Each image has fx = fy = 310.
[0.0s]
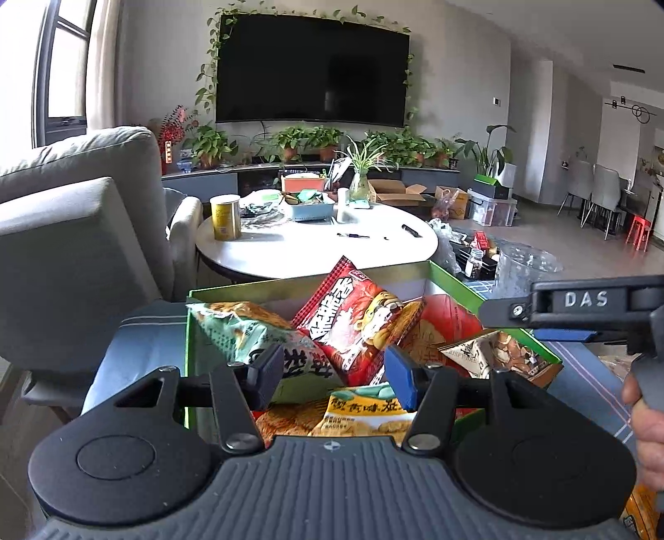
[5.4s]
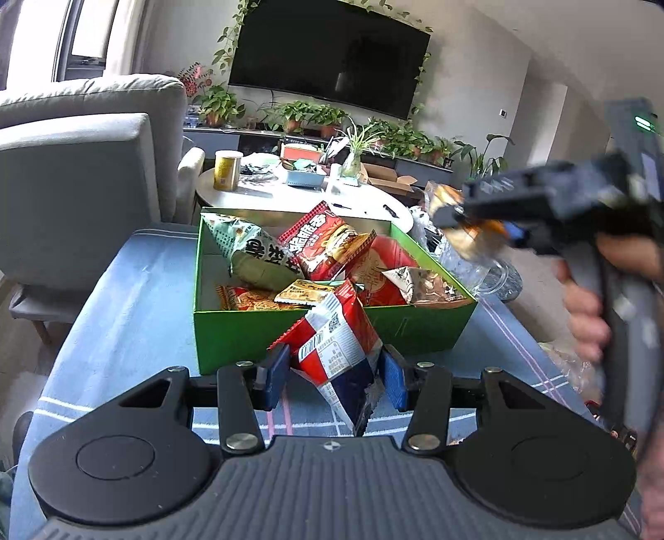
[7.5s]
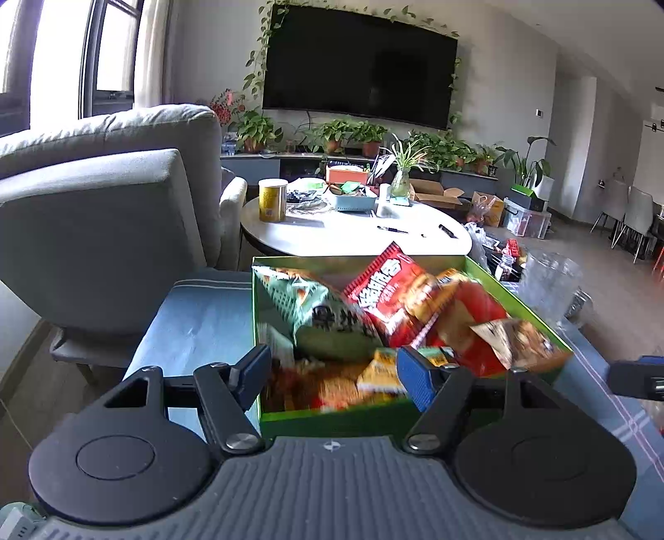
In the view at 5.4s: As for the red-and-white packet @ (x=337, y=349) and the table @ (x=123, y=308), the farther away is the table.
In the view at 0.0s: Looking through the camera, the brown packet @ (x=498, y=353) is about 8.3 inches away.
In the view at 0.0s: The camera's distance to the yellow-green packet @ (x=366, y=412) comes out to 6.7 inches.
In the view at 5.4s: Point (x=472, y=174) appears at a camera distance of 113.7 inches.
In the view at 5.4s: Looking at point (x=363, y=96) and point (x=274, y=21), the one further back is point (x=363, y=96).
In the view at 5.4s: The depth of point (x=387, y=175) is 98.6 inches.
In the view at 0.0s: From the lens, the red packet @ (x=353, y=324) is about 9.5 inches away.
